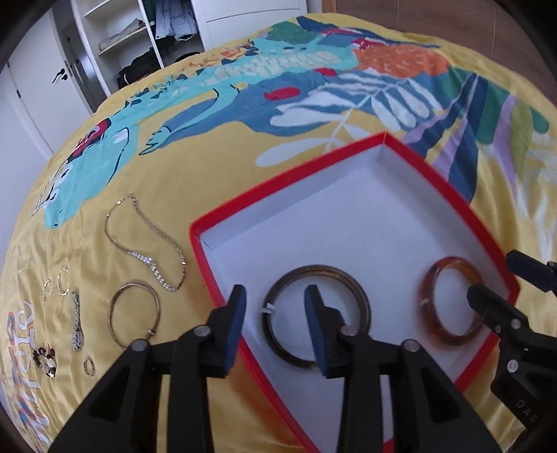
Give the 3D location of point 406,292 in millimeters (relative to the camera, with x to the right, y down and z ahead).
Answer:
(103, 45, 142)

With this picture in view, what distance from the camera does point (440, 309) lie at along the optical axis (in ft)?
0.421

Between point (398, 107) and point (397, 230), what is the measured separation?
0.244m

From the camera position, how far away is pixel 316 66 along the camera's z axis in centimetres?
37.4

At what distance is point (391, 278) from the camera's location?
0.493 feet

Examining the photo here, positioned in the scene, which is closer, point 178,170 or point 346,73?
point 178,170

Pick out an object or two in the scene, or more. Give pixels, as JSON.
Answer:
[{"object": "necklace", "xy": [148, 244]}]

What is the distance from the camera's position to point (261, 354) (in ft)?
0.441

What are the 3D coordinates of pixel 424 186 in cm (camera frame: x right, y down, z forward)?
(14.7, -4.9, 17.1)

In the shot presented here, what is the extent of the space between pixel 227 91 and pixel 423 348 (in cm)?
46.0

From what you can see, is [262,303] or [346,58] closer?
[262,303]

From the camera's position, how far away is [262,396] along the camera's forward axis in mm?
118

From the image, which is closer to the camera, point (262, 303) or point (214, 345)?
point (214, 345)

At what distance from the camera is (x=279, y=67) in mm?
389

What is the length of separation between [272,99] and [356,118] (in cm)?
14.3

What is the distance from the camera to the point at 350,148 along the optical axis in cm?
17.5

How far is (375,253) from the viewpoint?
6.38 inches
